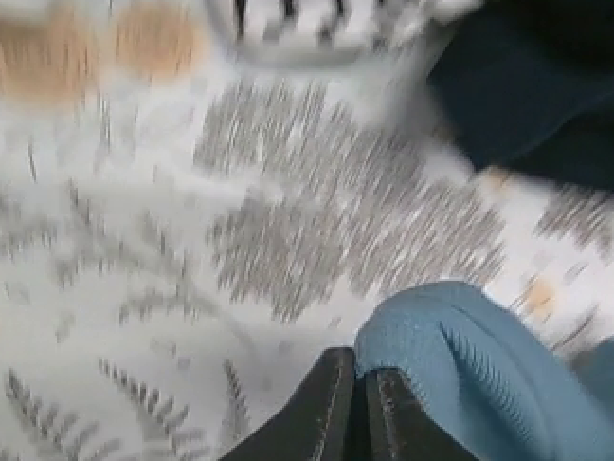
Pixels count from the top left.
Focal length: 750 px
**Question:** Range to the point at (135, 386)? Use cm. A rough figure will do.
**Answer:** The camera is 26 cm from the point at (135, 386).

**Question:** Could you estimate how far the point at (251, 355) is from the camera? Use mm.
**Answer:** Estimated at 273 mm.

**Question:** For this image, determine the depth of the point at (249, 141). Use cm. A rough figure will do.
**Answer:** Roughly 28 cm from the viewpoint.

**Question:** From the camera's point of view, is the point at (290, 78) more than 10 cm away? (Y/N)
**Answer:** Y

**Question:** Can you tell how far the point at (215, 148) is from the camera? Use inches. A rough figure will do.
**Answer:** I'd say 11 in.

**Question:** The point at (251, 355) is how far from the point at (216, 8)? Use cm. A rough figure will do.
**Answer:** Close to 13 cm.

